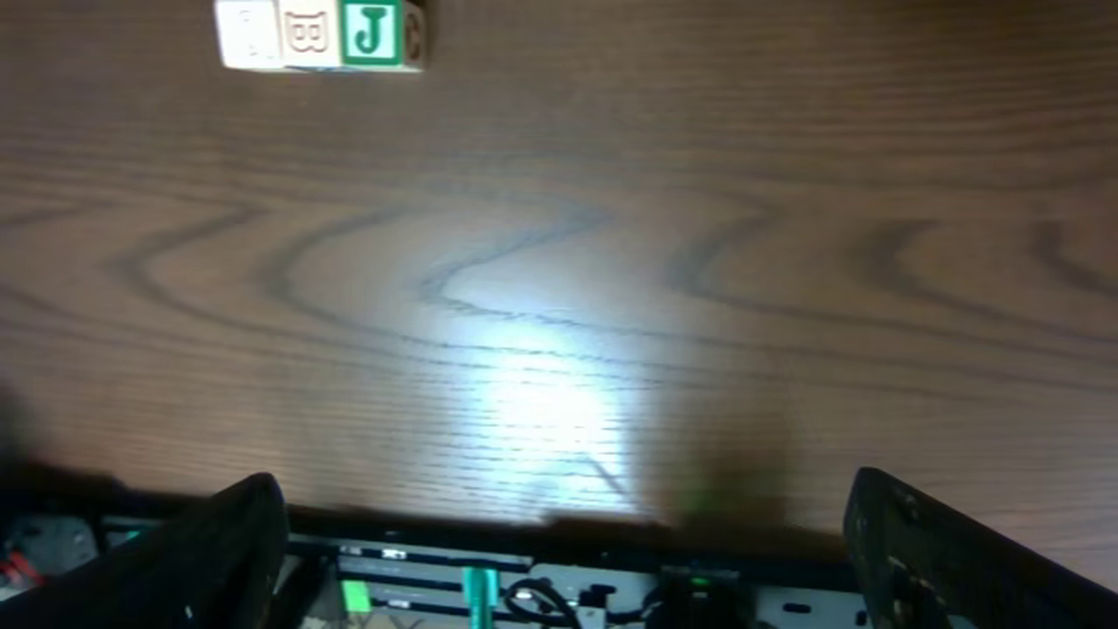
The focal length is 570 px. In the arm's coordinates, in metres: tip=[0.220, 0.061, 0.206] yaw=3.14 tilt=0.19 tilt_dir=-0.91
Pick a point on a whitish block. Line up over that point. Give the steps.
Whitish block: at (262, 34)
Going straight down, the gripper lands at: (605, 267)
Gap right in the picture ≈ -0.159 m
Gap up in the picture ≈ 0.112 m
Picture right, in the arm's axes = (cos(yaw), sin(yaw)) = (cos(3.14), sin(3.14)) = (-1.000, 0.002)
Picture up, in the arm's axes = (-sin(yaw), cos(yaw)) = (-0.002, -1.000)
Move = gap right × picture right + gap up × picture up = -0.159 × (-1.000, 0.002) + 0.112 × (-0.002, -1.000) = (0.159, -0.112) m
New position = tip + move = (0.220, 0.061) + (0.159, -0.112) = (0.379, -0.051) m
Distance to move = √(0.159² + (-0.112)²) = 0.194 m
Already lined up (within 0.02 m)? 0.194 ≥ 0.02, so no
